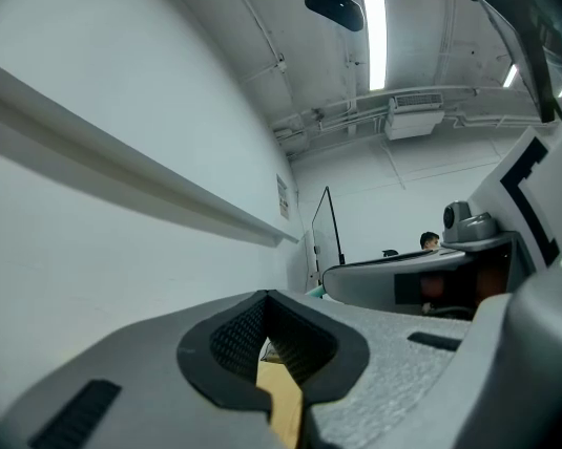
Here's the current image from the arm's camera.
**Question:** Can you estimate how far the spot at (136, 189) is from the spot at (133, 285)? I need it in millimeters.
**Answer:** 399 mm

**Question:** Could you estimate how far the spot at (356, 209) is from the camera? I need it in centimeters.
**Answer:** 241.9 cm

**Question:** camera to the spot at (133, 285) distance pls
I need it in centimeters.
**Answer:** 44.2 cm

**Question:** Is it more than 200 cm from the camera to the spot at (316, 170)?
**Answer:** yes

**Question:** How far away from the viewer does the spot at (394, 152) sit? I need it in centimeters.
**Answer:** 232.5 cm

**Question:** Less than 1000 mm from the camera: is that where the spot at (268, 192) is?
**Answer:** no

